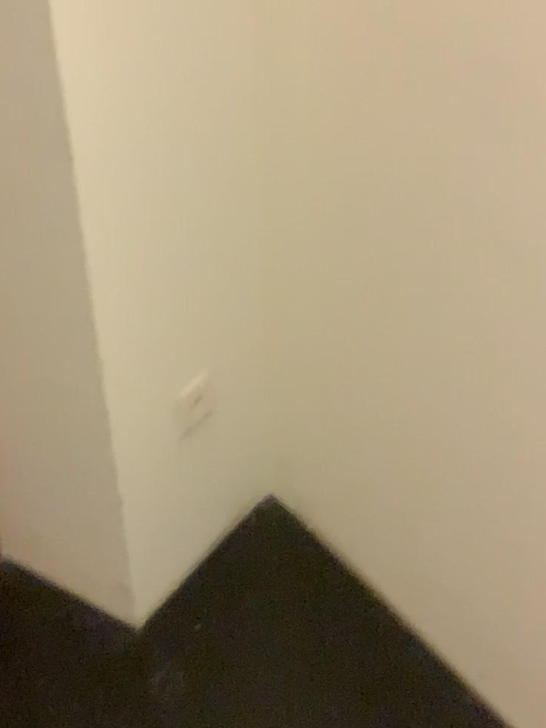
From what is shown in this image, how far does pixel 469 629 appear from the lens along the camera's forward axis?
1840 mm

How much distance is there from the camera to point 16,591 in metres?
2.06

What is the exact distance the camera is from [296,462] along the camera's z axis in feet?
7.00

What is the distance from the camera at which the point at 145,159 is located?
1.59 meters

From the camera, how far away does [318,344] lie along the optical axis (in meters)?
1.92

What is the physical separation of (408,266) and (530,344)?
231 millimetres

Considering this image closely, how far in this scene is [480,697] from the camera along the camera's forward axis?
1.88 m

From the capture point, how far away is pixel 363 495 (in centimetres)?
197

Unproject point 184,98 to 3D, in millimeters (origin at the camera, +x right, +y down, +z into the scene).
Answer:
(-120, -361, 1618)

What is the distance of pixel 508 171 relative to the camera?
1.36 metres

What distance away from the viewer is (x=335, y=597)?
2.05 metres

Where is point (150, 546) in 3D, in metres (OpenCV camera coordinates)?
(-0.20, 0.29, 1.95)

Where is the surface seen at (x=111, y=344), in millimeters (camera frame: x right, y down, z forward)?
(-227, -27, 1678)
